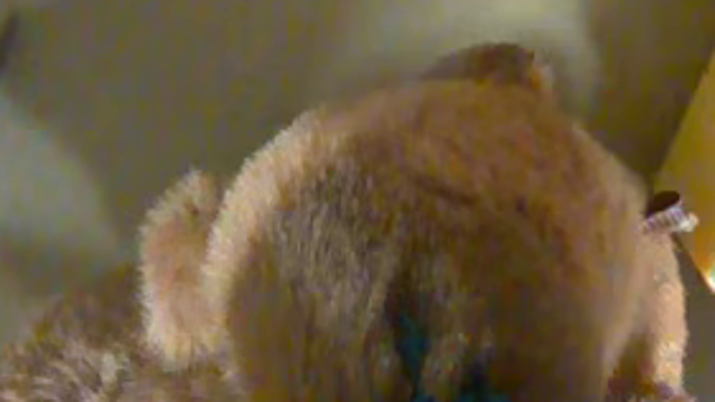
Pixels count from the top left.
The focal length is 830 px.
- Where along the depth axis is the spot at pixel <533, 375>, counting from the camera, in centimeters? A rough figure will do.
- 7 cm
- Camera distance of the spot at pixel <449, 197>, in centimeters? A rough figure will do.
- 8 cm
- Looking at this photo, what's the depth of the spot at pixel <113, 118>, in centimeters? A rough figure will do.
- 17 cm
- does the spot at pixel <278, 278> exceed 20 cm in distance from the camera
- no
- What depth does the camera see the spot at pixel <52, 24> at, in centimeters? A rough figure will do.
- 17 cm
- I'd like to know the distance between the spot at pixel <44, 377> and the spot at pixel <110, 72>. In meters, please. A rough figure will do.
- 0.06 m
